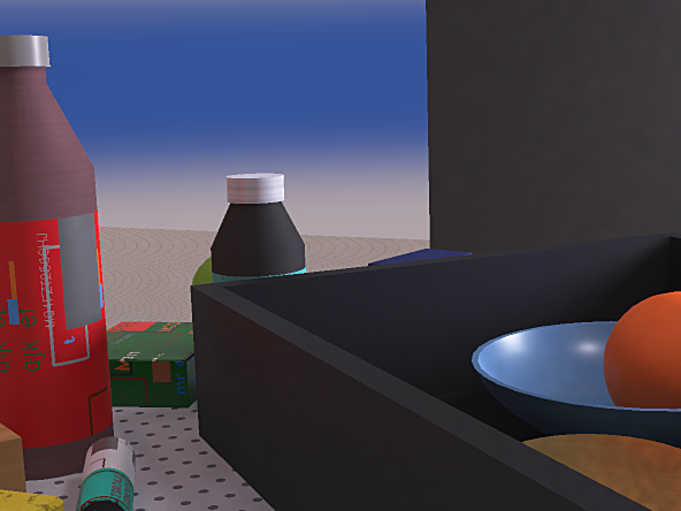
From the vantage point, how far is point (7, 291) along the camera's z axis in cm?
44.6

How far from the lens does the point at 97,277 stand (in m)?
0.472

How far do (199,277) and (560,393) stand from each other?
0.274m

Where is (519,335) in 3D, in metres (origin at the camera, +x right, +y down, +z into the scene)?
(0.094, 0.042, 0.535)

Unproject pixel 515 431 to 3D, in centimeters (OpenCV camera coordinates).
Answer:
(8.4, 8.4, 48.9)

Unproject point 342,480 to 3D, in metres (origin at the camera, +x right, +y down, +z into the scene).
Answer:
(0.001, 0.076, 0.348)

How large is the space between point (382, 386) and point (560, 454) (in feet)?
0.264

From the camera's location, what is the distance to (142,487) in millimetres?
447

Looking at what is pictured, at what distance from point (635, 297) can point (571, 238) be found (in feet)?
1.609

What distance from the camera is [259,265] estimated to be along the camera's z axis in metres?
0.528

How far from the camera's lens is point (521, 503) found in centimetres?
24.6

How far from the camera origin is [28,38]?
448 mm

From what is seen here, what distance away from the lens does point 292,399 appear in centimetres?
38.4

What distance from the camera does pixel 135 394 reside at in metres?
0.559

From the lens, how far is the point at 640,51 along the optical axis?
1020 mm
